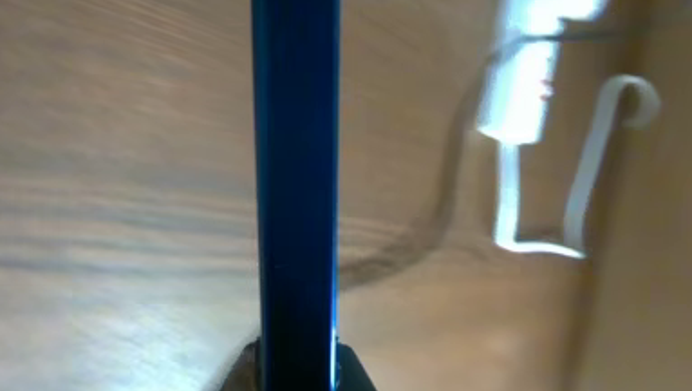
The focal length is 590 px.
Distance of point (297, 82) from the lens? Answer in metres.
0.062 metres.
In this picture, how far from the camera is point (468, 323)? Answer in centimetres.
52.4 centimetres.
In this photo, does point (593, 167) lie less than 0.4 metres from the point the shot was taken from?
No.
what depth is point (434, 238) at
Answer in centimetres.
44.4 centimetres.
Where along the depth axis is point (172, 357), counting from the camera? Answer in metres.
0.270 metres.
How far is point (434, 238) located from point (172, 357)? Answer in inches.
9.1 inches.
